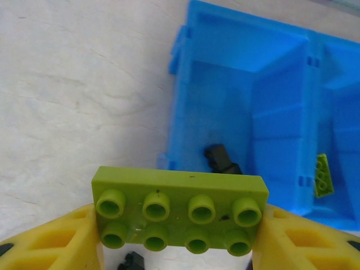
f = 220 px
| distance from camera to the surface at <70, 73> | 12 inches. |
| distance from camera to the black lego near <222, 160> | 12 inches. |
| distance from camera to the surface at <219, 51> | 12 inches. |
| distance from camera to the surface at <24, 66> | 11 inches. |
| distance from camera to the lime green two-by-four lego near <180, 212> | 3 inches. |
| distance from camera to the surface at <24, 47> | 11 inches. |
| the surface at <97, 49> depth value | 12 inches. |
